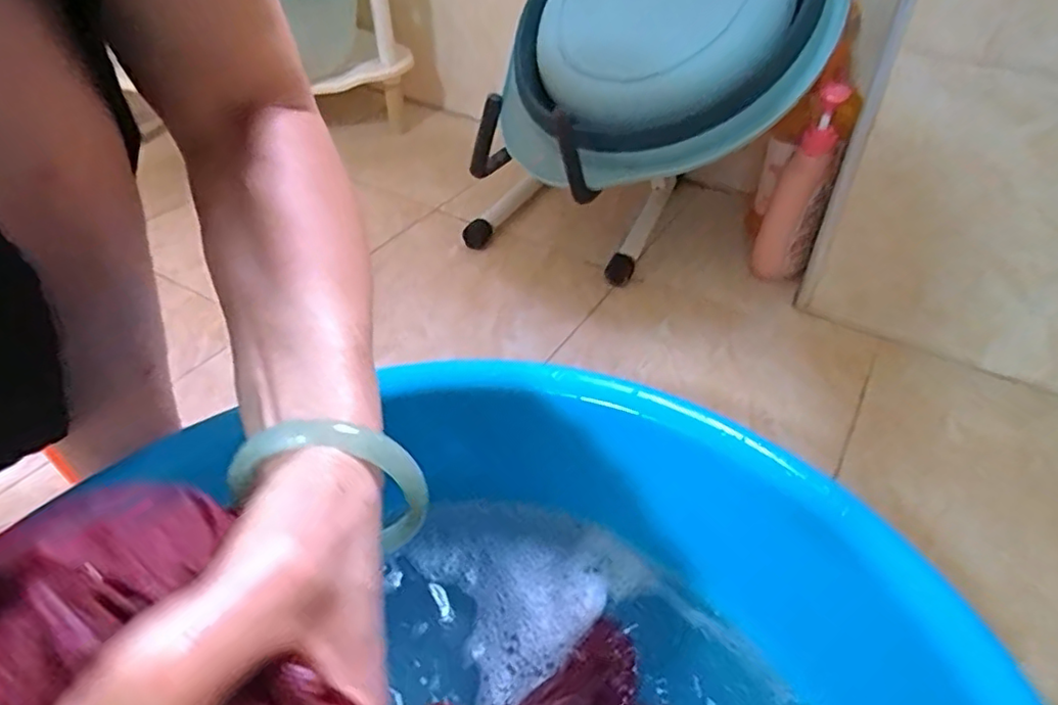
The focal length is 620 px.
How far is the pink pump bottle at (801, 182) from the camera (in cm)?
70.7
